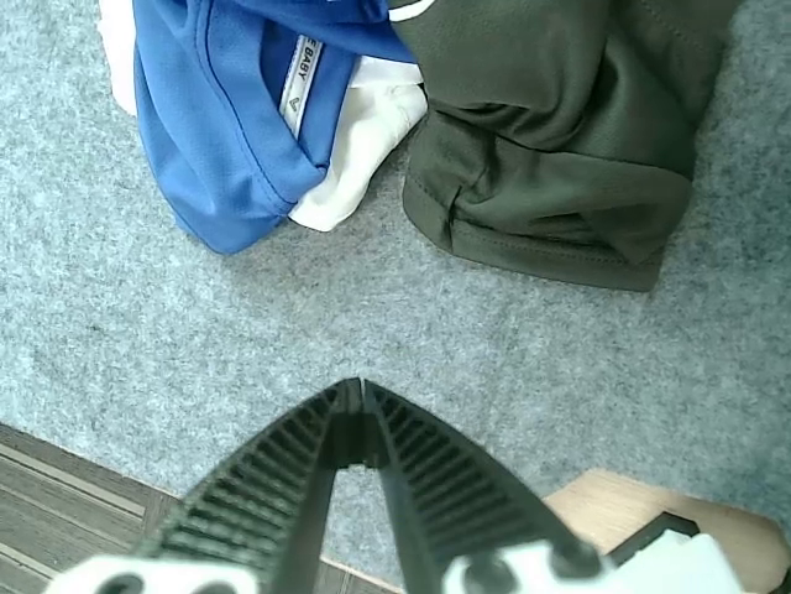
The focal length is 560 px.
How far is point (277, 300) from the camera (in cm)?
27.6
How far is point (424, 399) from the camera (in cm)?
26.1
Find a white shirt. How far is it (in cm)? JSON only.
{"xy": [360, 135], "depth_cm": 23.4}
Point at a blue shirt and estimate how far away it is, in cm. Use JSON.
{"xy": [223, 111], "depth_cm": 22.3}
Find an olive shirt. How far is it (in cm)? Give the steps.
Position in the image: (558, 135)
Opposite edges: (414, 145), (693, 145)
Size in pixels = 693 - 414 = 279 px
Actual size ≈ 10.5 cm
Distance = focal length * actual size / size in pixels = 560 * 10.5 / 279 = 21.1 cm
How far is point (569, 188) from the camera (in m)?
0.201
